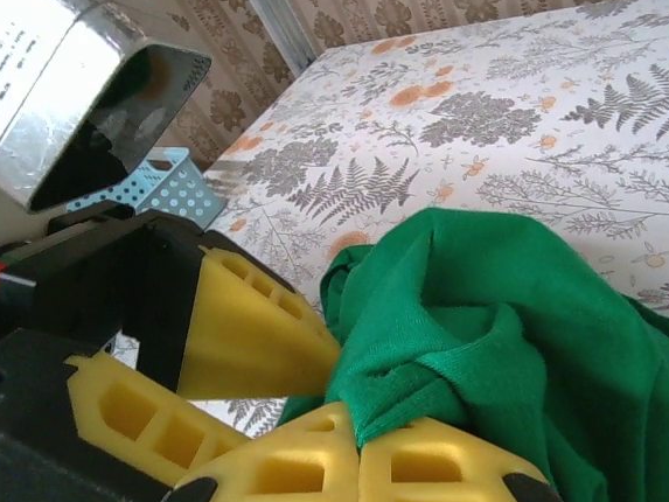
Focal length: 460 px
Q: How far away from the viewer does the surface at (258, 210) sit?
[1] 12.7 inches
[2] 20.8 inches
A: 2
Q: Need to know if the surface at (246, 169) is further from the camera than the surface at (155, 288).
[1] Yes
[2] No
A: 1
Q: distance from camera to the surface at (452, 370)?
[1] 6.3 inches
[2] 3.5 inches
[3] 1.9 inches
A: 2
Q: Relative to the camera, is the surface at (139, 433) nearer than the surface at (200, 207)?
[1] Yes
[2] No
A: 1
